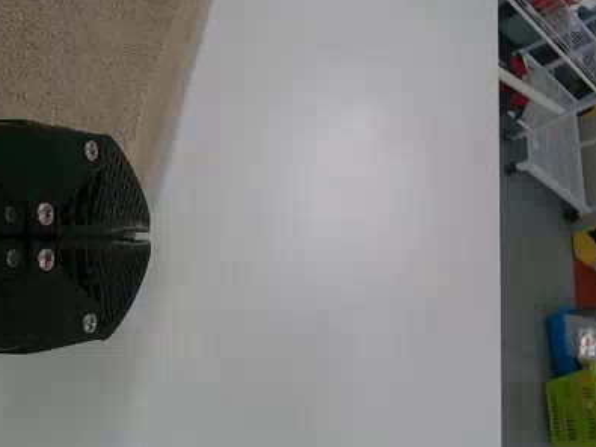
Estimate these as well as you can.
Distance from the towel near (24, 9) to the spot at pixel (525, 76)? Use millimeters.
2068 mm.
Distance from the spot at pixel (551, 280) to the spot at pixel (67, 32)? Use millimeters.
2037 mm.
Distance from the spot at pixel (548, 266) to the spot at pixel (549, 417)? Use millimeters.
542 mm.
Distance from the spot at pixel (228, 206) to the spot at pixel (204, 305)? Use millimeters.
50 mm.
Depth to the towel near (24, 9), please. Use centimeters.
25.0 cm.
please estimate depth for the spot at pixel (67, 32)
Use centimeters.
25.8 cm.
